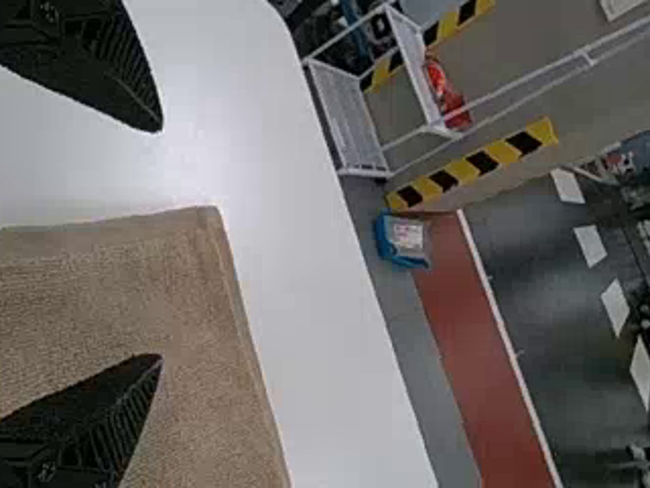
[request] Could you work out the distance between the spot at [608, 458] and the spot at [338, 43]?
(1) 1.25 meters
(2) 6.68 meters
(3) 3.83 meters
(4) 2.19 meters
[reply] 3
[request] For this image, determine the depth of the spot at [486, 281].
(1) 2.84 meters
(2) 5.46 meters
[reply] 1
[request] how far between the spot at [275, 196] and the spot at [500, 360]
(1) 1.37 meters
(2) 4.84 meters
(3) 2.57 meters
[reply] 3
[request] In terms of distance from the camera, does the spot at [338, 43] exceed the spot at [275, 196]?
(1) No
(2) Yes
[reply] 2
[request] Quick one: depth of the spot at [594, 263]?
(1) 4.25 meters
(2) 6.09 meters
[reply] 2
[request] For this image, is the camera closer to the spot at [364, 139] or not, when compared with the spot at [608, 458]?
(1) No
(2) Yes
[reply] 2
